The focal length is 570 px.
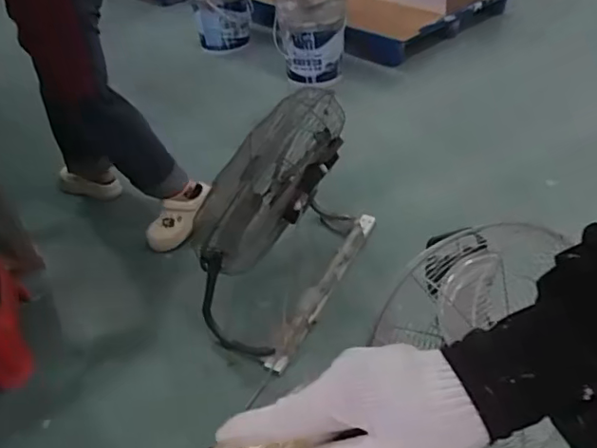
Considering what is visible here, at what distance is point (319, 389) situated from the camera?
0.325 metres

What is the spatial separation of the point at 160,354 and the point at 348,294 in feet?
1.940

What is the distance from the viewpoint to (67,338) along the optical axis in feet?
5.503

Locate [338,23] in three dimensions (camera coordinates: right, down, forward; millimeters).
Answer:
(165, -832, 2386)

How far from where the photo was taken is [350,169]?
1.997 metres

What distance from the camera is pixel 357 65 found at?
2.671 metres

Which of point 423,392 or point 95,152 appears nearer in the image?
point 423,392

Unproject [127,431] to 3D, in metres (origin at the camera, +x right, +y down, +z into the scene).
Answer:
(-0.374, 0.454, 1.246)

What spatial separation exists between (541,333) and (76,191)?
2.034 metres

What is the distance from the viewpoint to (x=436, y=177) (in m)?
2.097

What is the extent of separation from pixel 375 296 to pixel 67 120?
109.1cm

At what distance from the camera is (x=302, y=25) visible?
2.494 metres

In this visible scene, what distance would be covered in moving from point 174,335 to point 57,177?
102.3cm

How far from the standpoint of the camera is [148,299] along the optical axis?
62.89 inches

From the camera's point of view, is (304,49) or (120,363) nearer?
(120,363)

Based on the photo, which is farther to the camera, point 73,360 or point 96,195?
point 96,195

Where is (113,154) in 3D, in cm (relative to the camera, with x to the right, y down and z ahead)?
(-61.3, -23.1, 188.3)

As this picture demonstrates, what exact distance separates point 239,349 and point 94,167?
0.904 m

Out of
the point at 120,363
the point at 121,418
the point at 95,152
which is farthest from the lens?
the point at 95,152

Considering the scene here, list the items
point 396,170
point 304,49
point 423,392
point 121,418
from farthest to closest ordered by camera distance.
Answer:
point 304,49 > point 396,170 > point 121,418 > point 423,392

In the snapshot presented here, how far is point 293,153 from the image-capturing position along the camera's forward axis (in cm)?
141.0

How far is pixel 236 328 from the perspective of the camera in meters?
1.554

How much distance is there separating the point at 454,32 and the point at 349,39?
488 millimetres
